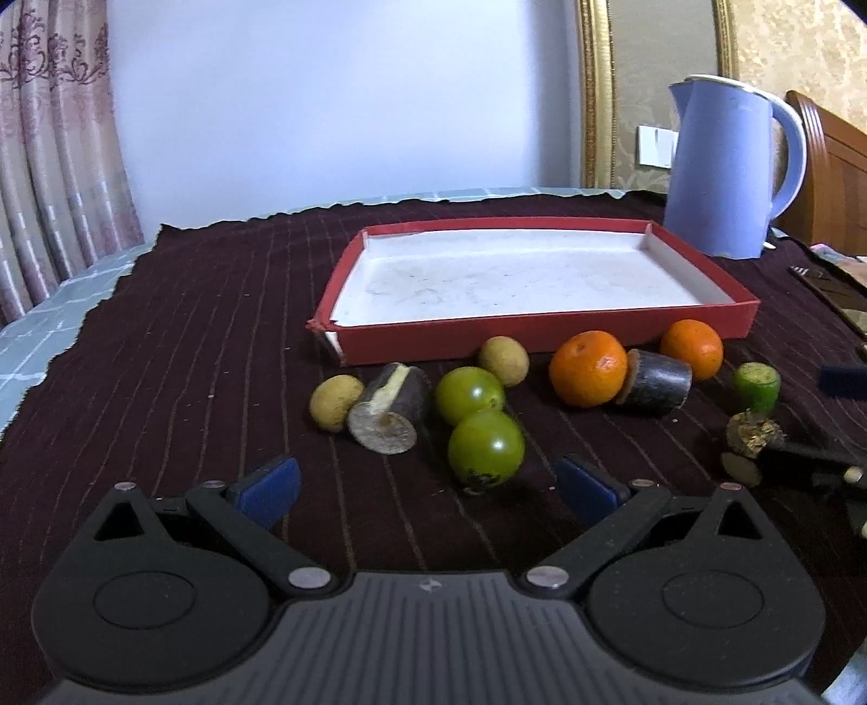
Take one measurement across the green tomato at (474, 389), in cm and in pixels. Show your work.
Actual size ≈ 3.3 cm
Endpoints: (435, 404), (499, 381)
Size in pixels = √((499 - 435)² + (404 - 381)²) = 68 px
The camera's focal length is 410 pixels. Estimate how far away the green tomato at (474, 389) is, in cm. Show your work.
Distance = focal length × actual size / size in pixels = 410 × 3.3 / 68 = 19.9 cm
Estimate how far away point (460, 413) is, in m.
0.19
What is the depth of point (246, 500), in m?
0.10
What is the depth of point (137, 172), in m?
0.85
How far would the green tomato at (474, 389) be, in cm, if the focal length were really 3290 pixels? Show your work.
Distance = focal length × actual size / size in pixels = 3290 × 3.3 / 68 = 159.7 cm
